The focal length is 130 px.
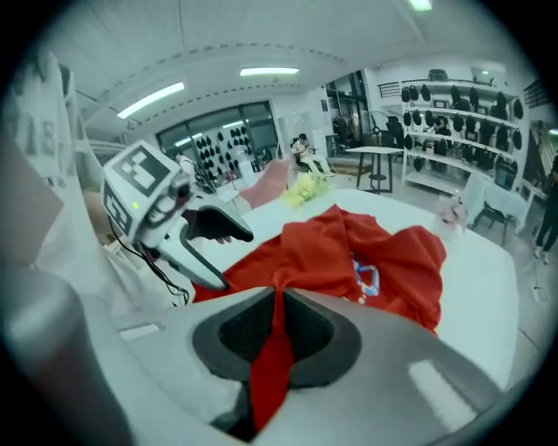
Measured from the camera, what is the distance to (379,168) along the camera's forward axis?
5.225 ft

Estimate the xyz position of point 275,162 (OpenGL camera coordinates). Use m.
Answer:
(-0.035, 0.698, -1.415)

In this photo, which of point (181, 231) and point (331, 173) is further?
point (331, 173)

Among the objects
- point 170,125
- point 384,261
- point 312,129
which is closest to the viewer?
point 384,261

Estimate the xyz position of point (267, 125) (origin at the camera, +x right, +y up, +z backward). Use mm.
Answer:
(-364, 3293, -3781)

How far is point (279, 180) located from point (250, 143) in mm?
3132

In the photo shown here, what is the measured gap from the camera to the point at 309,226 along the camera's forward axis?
0.302 meters

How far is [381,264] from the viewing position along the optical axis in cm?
19.4

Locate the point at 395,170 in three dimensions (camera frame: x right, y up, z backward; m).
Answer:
(2.925, 1.342, -2.520)

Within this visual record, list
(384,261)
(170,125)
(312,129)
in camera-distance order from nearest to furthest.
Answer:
(384,261)
(170,125)
(312,129)

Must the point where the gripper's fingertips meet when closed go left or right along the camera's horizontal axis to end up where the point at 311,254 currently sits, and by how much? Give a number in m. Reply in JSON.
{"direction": "right", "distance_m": 0.071}

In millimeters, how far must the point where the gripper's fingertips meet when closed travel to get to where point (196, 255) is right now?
95

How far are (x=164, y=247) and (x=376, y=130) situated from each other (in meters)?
3.395

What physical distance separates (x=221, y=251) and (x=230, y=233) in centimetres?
20.5

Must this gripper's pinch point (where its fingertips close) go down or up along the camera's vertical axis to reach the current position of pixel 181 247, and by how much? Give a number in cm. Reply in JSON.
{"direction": "up", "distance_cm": 2.6}

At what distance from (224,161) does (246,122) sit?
144.0cm

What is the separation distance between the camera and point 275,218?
0.460 metres

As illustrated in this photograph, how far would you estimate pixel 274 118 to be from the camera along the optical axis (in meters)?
3.639

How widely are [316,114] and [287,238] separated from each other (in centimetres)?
552.6

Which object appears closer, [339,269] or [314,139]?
[339,269]

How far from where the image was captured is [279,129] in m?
3.719

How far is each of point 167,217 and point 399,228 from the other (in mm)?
454

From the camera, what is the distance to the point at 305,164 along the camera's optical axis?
358.0cm

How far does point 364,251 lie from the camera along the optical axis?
0.714 ft

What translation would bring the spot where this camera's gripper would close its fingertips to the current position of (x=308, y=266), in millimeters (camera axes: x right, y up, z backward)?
(62, -26, -126)

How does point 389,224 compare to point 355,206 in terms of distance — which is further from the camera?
point 355,206

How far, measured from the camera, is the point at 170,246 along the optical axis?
0.121m
